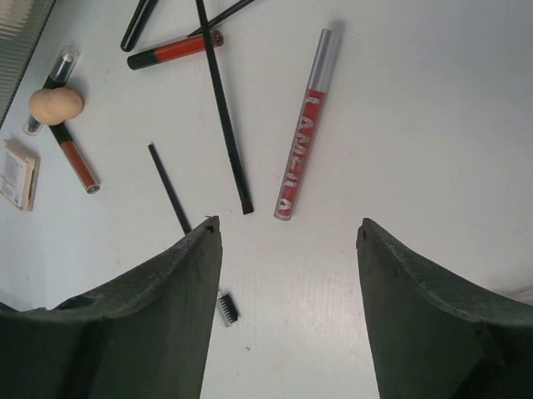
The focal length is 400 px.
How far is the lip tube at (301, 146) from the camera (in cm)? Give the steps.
Real size ≈ 13.2 cm
Opposite edges: (282, 220), (333, 32)
Apparent size = sqrt((333 - 282)^2 + (220 - 32)^2) = 195 px
Distance from the camera = focal length * real size / apparent size = 400 * 13.2 / 195 = 27.1 cm
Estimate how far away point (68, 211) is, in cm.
44.1
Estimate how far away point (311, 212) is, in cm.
28.0
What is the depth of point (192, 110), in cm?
33.4
